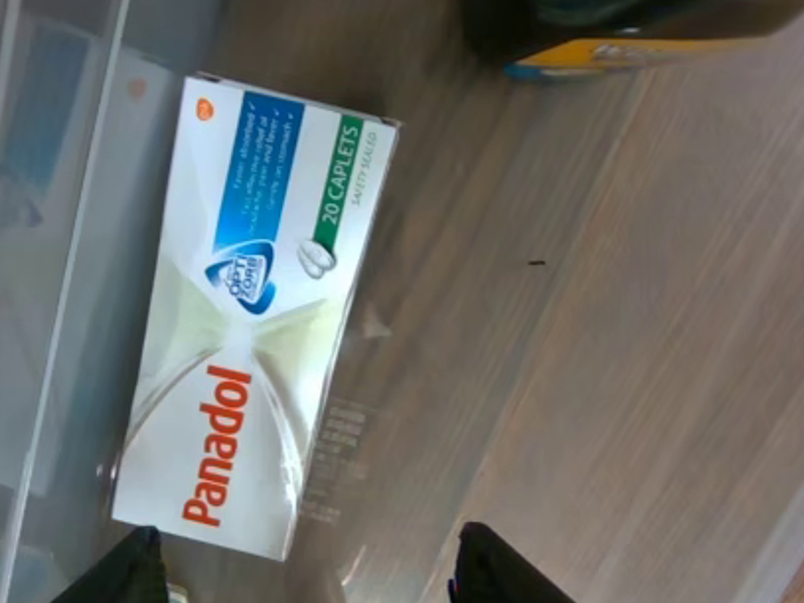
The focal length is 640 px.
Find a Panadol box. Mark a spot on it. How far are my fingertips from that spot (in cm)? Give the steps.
Where the fingertips would meet: at (309, 558), depth ≈ 9.5 cm
Panadol box: at (281, 159), depth ≈ 15.1 cm
Ahead = object depth − fingertip depth = 15.1 − 9.5 = 5.6 cm
Right of the fingertips ≈ -0.7 cm
Down from the fingertips ≈ -7.4 cm
Distance = √(ahead² + right² + down²) = √(5.6² + (-0.7)² + (-7.4)²) = 9.3 cm
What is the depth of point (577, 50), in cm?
12.1
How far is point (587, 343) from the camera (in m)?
0.19
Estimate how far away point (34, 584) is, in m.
0.22
